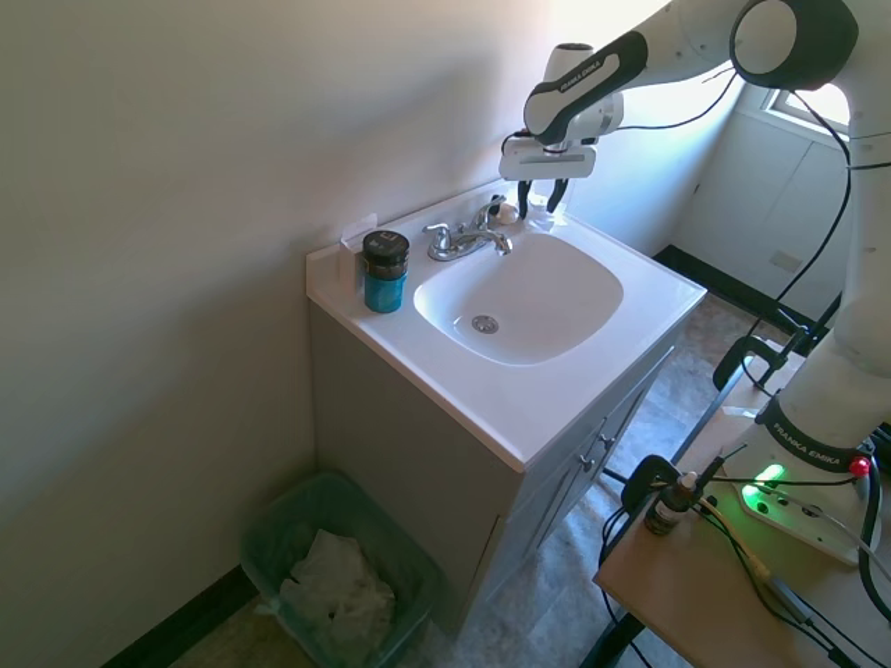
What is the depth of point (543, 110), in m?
0.88
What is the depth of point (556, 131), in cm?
88.4
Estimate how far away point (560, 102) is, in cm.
85.4
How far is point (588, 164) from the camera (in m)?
1.11
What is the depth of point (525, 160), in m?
1.07
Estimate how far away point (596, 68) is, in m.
0.79
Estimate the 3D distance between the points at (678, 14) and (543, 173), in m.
0.42
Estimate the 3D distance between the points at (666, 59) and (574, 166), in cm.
38.2
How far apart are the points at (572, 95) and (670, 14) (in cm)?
16.6
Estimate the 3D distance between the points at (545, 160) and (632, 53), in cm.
35.3
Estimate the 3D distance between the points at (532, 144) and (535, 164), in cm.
4.2
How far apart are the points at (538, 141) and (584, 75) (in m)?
0.14
